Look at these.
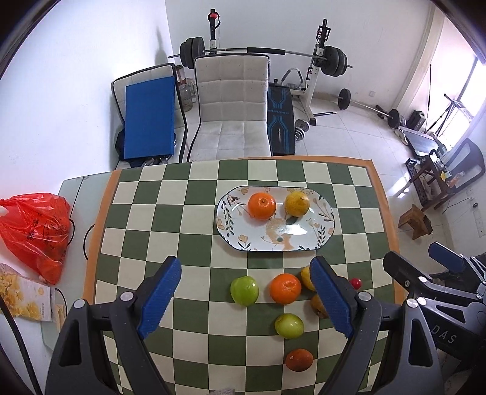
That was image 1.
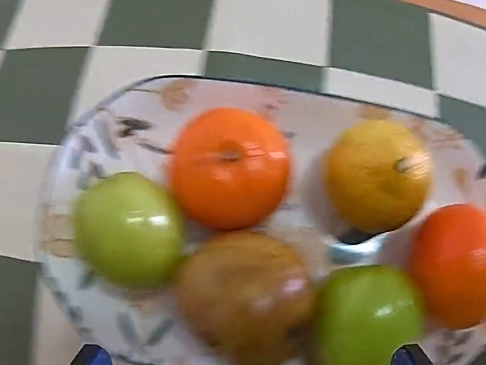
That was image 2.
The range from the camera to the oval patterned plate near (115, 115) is 21.0 cm.
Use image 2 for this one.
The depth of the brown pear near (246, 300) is 15.5 cm.
